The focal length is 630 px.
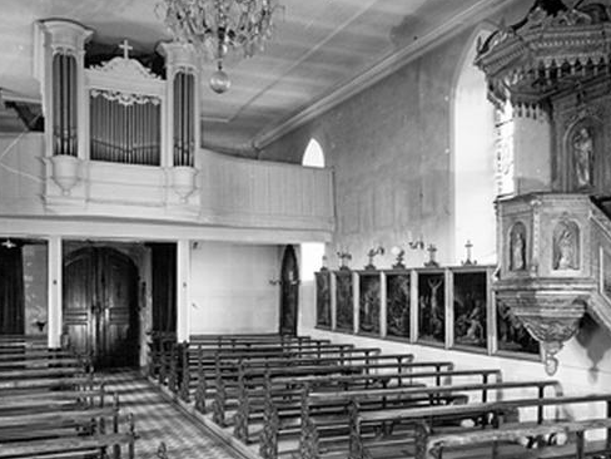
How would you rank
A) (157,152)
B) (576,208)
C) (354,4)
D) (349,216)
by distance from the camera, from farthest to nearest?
(349,216) → (157,152) → (354,4) → (576,208)

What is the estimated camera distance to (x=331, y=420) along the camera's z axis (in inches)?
280

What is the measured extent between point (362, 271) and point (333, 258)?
73.9 inches

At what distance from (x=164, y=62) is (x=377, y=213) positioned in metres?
4.98

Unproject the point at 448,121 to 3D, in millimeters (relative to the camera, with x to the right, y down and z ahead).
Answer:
(2328, -1765, 10331)

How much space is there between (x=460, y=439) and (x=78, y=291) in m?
13.6

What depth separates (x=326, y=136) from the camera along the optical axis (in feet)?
48.5

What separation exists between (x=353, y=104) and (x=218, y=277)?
22.2 ft

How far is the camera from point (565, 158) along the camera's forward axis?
7.70 metres

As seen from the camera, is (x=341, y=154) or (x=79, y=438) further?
(x=341, y=154)

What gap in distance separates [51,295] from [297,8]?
7.25 meters

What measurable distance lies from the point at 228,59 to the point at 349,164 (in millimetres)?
3404

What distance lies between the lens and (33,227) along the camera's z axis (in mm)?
11342

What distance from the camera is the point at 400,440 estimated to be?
610 cm

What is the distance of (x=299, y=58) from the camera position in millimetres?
12053

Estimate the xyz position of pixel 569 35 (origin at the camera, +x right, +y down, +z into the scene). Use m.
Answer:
(2.74, -2.02, 6.62)

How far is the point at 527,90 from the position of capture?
775 centimetres

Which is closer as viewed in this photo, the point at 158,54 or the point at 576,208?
the point at 576,208

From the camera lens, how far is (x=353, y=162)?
13.4 metres

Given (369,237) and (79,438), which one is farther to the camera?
(369,237)

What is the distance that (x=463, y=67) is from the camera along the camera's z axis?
10.2 m

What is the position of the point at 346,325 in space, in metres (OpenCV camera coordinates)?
(0.83, 1.96, 13.06)

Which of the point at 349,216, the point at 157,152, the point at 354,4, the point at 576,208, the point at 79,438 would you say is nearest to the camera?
the point at 79,438
